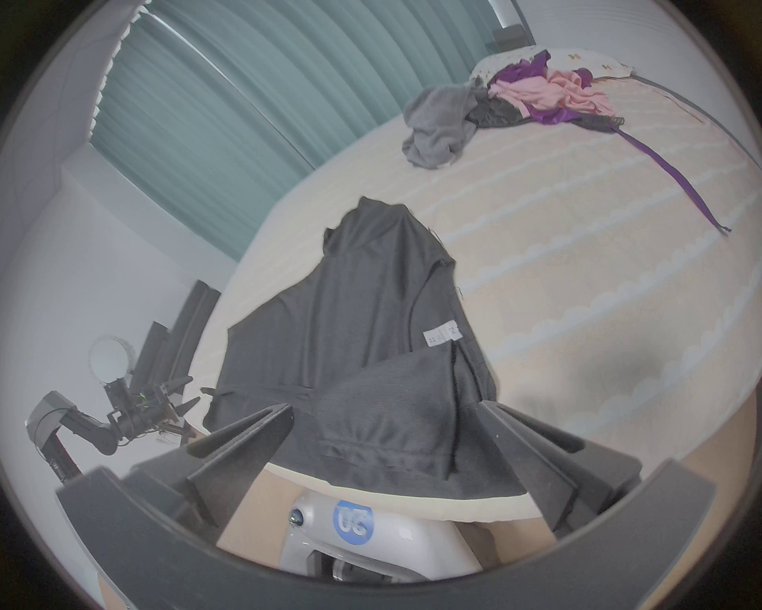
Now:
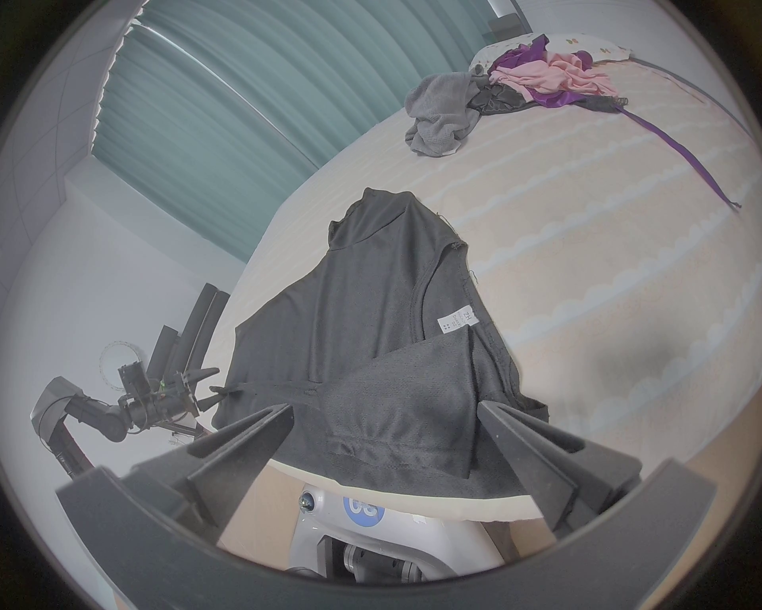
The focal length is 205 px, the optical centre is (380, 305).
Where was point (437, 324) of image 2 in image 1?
[423, 337]
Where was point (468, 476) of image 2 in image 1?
[447, 479]
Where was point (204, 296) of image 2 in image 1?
[195, 294]
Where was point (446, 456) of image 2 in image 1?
[428, 459]
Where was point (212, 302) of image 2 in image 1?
[202, 300]
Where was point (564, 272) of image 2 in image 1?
[544, 292]
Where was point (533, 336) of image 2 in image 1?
[512, 352]
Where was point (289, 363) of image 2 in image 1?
[282, 368]
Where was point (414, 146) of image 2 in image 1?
[410, 156]
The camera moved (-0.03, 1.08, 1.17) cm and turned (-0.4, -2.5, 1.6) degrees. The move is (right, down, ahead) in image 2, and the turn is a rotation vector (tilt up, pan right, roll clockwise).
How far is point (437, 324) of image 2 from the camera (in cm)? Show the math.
Match in image 1: (423, 337)
Lens distortion: small
With the camera's turn undone = (423, 337) rotated by (0.4, 2.5, -1.6) degrees = (433, 335)
Disparity in y = 335 - 324 = 11 px
Pixels from centre = 335 - 305 = 30 px
Depth = (focal length * move down - pixels from centre * move ahead) / disparity = (205 * 1.08 - 30 * 1.17) / 11 = (221.4 - 35.1) / 11 = 186.3 / 11 = 16.9 cm
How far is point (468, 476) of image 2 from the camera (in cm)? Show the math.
Match in image 1: (447, 479)
Lens distortion: too large to triangulate
Estimated depth ≈ 10.1 cm
